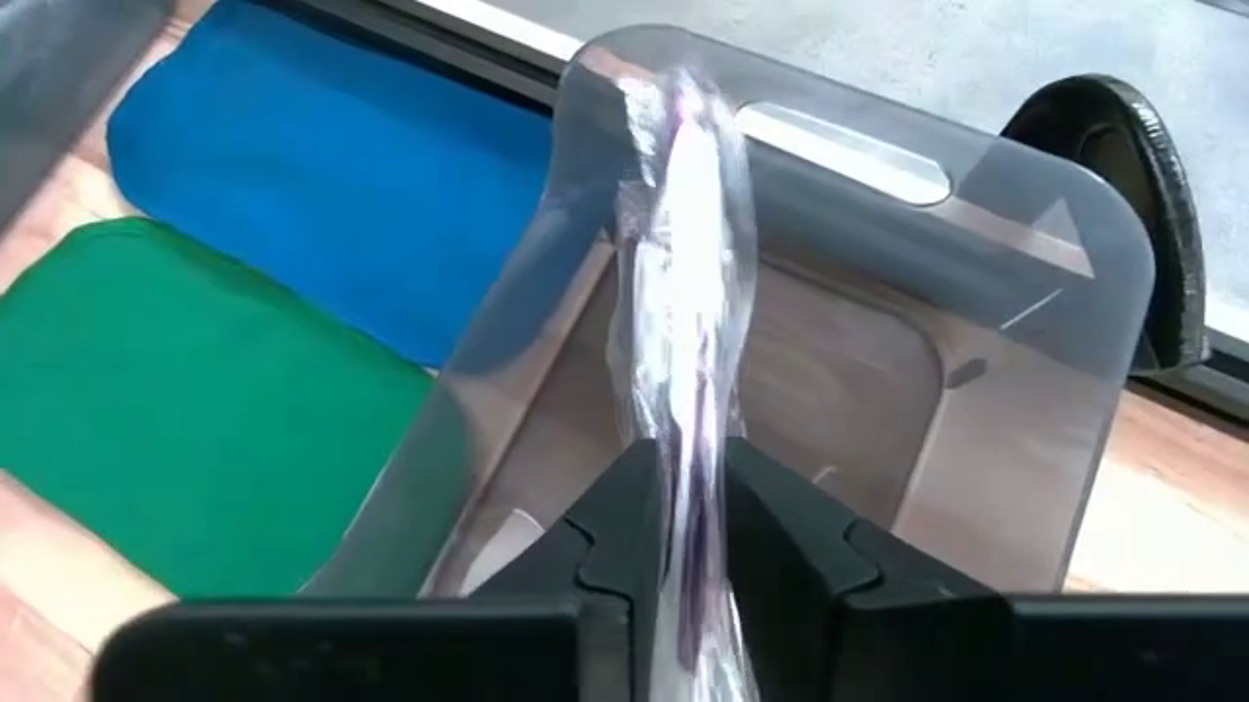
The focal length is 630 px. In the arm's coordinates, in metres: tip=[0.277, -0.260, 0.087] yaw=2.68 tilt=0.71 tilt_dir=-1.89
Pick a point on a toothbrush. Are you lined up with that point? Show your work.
Toothbrush: at (680, 293)
Going straight down, the gripper lands at: (697, 456)
Error right in the image ≈ -0.003 m
Error up in the image ≈ 0.029 m
Image right, in the arm's axes = (cos(yaw), sin(yaw)) = (cos(2.68), sin(2.68)) = (-0.895, 0.445)
Image up, in the arm's axes = (-sin(yaw), cos(yaw)) = (-0.445, -0.895)
Move = error right × image right + error up × image up = -0.003 × (-0.895, 0.445) + 0.029 × (-0.445, -0.895) = (-0.010, -0.027) m
New position = tip + move = (0.277, -0.260) + (-0.010, -0.027) = (0.267, -0.287) m
Distance to move = √((-0.010)² + (-0.027)²) = 0.029 m
Lined up (within 0.02 m)? 0.029 ≥ 0.02, so no
